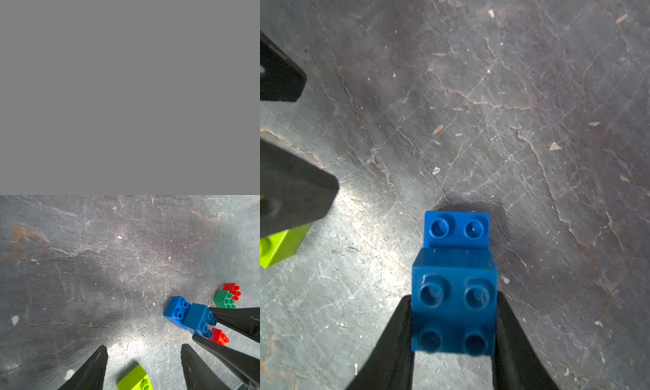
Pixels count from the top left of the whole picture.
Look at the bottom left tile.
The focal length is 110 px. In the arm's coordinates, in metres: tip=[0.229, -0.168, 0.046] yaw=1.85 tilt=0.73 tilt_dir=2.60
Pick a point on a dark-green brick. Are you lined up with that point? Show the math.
Dark-green brick: at (224, 299)
Spot straight below the gripper: (125, 337)
Offset right in the image ~ 0.204 m
Offset up in the image ~ 0.033 m
Image right, in the arm's axes = (cos(yaw), sin(yaw)) = (cos(1.85), sin(1.85)) = (-0.276, 0.961)
Image up, in the arm's axes = (-sin(yaw), cos(yaw)) = (-0.961, -0.276)
Move = offset right * image right + offset up * image up = 0.204 * (-0.276, 0.961) + 0.033 * (-0.961, -0.276) = (-0.088, 0.187) m
New position = tip + move = (0.229, -0.168) + (-0.088, 0.187) = (0.141, 0.019) m
Distance to move = sqrt((-0.088)**2 + 0.187**2) = 0.207 m
Lined up (within 0.02 m)? 0.207 >= 0.02, so no
